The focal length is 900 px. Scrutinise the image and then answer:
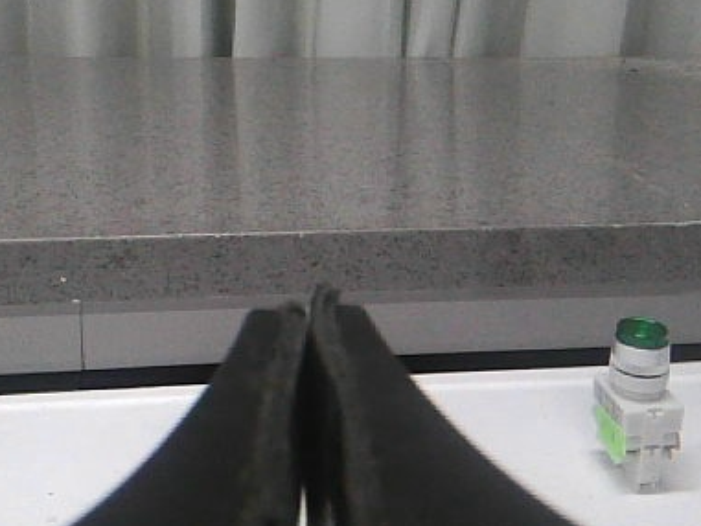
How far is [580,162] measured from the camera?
0.674 m

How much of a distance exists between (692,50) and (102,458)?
40.61 inches

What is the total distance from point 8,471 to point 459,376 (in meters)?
0.262

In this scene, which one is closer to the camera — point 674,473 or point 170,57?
point 674,473

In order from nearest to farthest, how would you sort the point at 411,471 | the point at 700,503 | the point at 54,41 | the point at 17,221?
the point at 411,471
the point at 700,503
the point at 17,221
the point at 54,41

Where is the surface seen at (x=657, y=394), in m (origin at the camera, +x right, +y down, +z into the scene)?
(0.146, 0.061, 0.453)

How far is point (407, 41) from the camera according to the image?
1.141m

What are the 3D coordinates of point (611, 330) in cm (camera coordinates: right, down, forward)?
(16.2, 4.0, 58.0)

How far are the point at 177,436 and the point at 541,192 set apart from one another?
1.768ft

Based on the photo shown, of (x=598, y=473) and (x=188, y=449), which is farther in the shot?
(x=598, y=473)

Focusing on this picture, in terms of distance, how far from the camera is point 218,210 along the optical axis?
1.810 ft

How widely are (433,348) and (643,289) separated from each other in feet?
0.434

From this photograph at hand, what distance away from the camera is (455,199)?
58.3 cm

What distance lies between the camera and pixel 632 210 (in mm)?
570

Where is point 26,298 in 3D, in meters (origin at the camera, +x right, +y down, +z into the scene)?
(-0.183, 0.020, 0.509)

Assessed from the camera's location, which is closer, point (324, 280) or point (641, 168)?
point (324, 280)

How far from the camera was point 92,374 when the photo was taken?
548mm

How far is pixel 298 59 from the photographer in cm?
110.1

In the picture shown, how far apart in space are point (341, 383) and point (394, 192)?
0.503 m

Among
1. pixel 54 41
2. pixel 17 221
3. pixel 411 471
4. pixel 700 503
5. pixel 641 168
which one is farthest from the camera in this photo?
pixel 54 41

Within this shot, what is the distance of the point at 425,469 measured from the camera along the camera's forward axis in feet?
0.264

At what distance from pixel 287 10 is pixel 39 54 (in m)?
0.315

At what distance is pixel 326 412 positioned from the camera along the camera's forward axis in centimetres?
10.3
